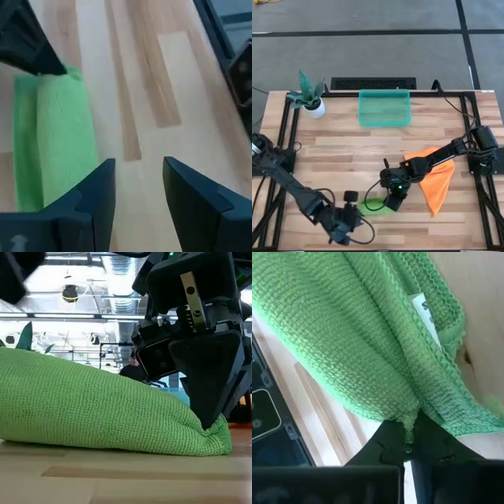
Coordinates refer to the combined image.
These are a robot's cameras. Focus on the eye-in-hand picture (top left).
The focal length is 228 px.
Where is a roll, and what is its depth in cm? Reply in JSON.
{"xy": [55, 140], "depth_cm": 19.1}
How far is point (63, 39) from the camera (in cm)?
26.5
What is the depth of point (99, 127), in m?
0.219
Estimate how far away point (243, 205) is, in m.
0.061
